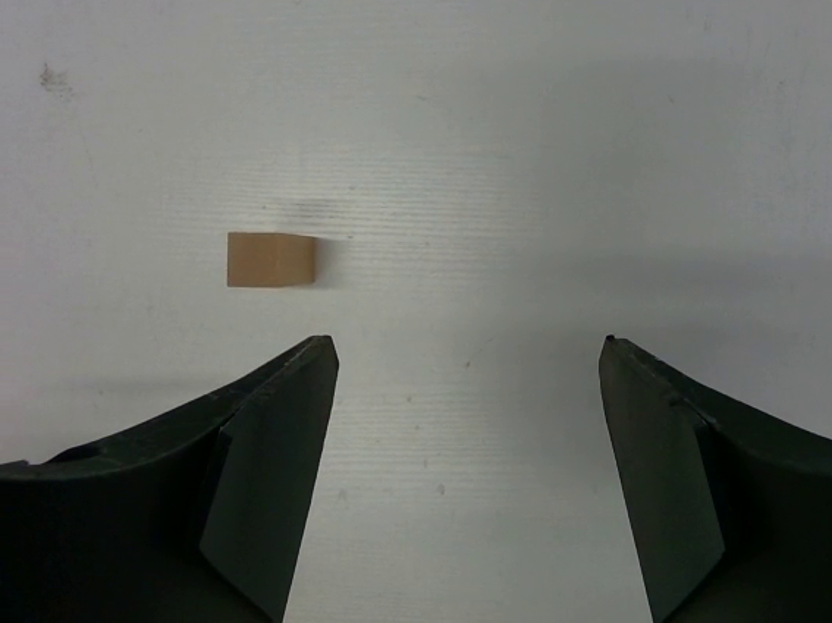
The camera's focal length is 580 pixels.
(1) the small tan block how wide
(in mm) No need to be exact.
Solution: 25 millimetres
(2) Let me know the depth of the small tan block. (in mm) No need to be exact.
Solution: 256 millimetres
